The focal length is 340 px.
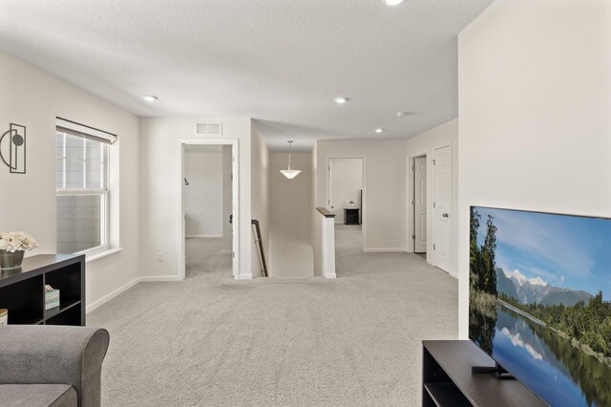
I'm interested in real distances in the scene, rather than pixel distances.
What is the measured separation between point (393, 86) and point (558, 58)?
87.6 inches

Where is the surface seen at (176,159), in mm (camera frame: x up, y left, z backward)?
(655, 1909, -5047)

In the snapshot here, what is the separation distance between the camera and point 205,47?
2627mm

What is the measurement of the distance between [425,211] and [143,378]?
602 centimetres

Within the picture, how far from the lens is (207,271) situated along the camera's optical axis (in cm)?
559

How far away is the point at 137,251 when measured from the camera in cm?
500

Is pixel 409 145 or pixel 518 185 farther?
pixel 409 145

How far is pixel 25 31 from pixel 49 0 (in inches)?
22.4

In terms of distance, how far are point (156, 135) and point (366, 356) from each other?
421 centimetres

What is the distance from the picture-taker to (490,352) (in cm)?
158

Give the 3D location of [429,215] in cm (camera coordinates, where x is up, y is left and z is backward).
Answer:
(-22, -232, -641)

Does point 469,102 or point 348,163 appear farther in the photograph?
point 348,163

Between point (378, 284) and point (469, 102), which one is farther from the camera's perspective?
point (378, 284)

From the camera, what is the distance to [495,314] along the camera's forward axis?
5.08 feet

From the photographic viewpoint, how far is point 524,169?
1708 millimetres

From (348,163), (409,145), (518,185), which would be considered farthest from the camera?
(348,163)

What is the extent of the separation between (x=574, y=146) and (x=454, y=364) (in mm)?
1087

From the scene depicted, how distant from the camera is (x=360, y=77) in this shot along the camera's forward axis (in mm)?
3330

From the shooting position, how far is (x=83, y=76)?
10.7ft

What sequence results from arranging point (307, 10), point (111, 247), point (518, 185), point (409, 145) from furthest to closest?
point (409, 145) → point (111, 247) → point (307, 10) → point (518, 185)

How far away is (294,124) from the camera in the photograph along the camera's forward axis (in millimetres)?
5641

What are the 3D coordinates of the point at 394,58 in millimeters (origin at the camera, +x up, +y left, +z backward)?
(1207, -745, -2854)

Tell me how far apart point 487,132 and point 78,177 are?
4.13m
